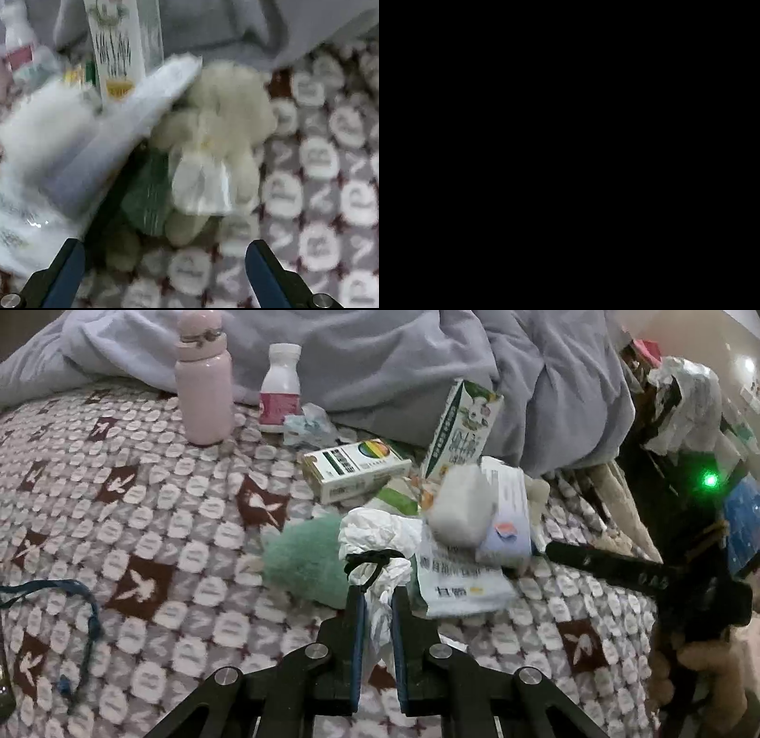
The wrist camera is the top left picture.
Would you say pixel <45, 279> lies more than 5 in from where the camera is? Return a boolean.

false

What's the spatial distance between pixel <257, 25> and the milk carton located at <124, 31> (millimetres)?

98

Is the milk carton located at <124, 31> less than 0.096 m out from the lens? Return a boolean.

false

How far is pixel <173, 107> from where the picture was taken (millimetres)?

170

